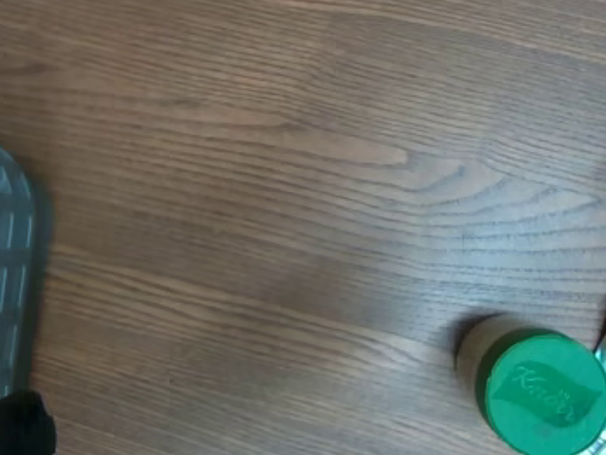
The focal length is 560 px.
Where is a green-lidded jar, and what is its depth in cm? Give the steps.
Location: (534, 376)
Opposite edges: (498, 435), (564, 336)
Size in pixels = sqrt((564 - 498)**2 + (435 - 336)**2) = 119 px
Real size ~ 6.2 cm
Depth = focal length * real size / size in pixels = 560 * 6.2 / 119 = 29.2 cm
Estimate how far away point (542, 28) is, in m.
0.38
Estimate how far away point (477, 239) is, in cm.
37.9
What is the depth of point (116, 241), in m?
0.39
